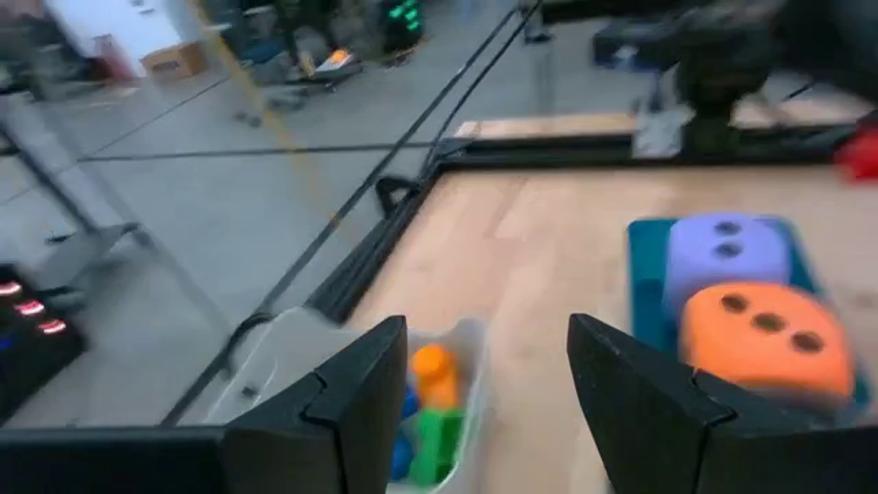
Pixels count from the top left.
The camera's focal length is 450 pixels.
Panning which way, right or left, would carry the purple die at (x=727, y=247) out of view before it ever reaches the centre?
left
If the photo is revealed on screen with a downward wipe, which of the orange die at (x=760, y=334) or the purple die at (x=727, y=247) shows up first?
the purple die
